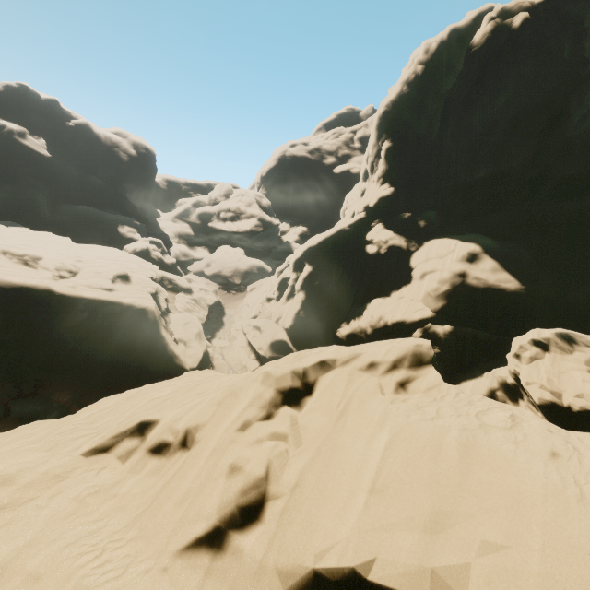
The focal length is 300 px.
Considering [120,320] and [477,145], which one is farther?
[477,145]

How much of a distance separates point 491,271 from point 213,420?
2830cm

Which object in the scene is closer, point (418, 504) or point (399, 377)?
point (418, 504)

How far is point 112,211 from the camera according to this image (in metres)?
63.6

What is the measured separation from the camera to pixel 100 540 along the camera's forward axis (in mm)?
6508

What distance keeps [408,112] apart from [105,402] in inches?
1629

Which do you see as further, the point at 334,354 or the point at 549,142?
the point at 549,142

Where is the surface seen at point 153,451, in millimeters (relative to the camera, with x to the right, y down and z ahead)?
(-4059, 4482, 8461)

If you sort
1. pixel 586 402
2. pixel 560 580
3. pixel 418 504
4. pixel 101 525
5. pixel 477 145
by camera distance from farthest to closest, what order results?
pixel 477 145 > pixel 586 402 > pixel 101 525 > pixel 418 504 > pixel 560 580

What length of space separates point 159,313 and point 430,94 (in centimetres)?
4101

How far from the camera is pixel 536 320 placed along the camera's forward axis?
25.9m

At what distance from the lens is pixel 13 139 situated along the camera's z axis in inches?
1969

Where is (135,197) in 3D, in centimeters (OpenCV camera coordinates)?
(-3948, -2401, 7281)

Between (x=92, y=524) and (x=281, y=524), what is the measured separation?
14.7 feet

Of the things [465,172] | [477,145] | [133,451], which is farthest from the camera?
[465,172]

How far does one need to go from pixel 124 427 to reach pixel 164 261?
51.1 m

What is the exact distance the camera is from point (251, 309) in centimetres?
4853

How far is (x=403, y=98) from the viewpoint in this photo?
3566 cm

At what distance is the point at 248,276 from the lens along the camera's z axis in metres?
71.2

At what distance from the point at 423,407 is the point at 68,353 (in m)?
31.8

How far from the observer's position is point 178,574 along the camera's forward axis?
5.95 meters

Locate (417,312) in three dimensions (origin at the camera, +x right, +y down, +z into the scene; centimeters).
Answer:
(1154, 170, 2788)

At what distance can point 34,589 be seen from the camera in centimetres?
575
